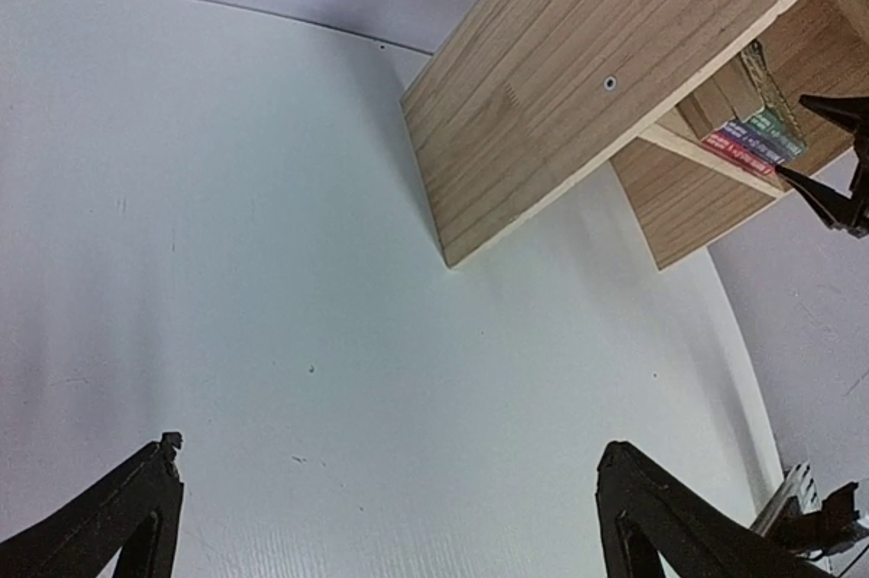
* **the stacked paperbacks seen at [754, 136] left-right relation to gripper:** Right.
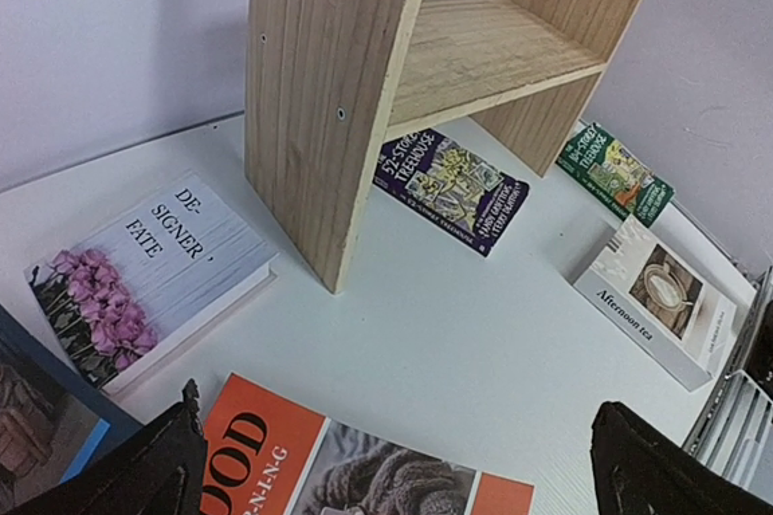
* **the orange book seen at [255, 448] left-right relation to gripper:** Left.
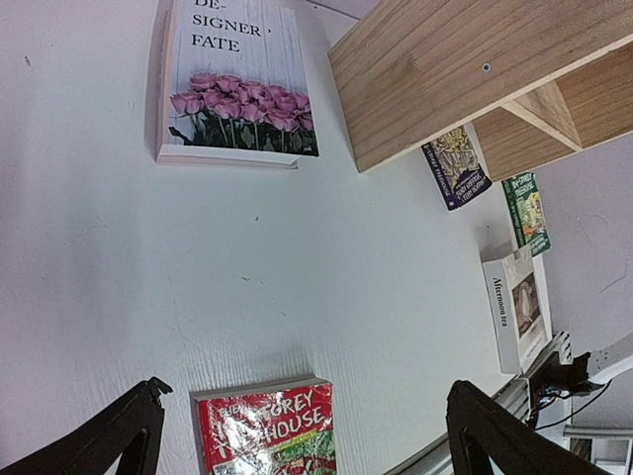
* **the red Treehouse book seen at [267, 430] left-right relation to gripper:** Left.
